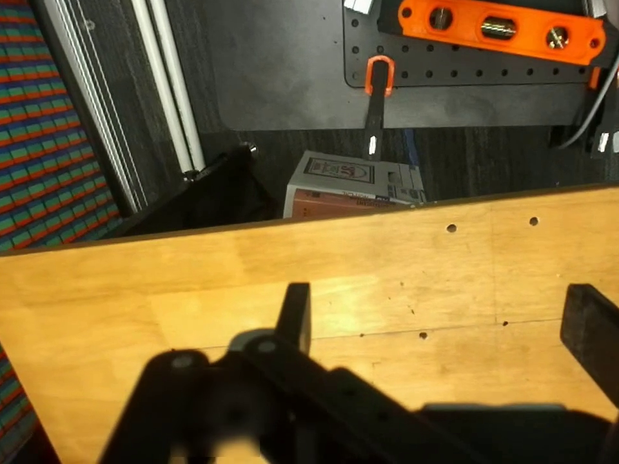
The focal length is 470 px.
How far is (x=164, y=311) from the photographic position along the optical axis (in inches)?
22.75

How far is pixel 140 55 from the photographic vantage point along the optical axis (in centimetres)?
135.0

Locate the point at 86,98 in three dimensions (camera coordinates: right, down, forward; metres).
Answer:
(-0.600, -0.361, 1.344)

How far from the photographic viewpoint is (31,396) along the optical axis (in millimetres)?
669

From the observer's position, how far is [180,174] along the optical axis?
1.465 metres

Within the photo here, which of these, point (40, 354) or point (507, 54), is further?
point (40, 354)

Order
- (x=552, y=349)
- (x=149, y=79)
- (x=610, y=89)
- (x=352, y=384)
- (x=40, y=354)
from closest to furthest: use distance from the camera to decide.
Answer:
(x=352, y=384) < (x=610, y=89) < (x=552, y=349) < (x=40, y=354) < (x=149, y=79)

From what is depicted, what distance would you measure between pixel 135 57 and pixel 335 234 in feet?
3.620

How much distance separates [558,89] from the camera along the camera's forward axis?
0.479 meters

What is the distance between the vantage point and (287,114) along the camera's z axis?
54.2 centimetres

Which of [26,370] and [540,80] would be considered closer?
[540,80]

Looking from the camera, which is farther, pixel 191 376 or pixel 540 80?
pixel 540 80

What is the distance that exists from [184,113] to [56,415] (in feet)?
2.988

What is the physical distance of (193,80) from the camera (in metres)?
1.358

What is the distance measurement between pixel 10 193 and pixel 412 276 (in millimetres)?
959

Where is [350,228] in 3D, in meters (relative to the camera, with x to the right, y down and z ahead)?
(0.044, -0.004, 0.495)

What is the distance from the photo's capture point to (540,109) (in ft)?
1.607

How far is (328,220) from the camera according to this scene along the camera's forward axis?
0.498m

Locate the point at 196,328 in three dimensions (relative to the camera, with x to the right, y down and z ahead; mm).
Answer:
(-133, 116, 578)

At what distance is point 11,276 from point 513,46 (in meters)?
0.623

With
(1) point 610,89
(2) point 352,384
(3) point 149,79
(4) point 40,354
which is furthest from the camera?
(3) point 149,79

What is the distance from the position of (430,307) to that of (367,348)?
9.0 cm

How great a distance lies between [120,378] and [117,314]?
3.83 inches
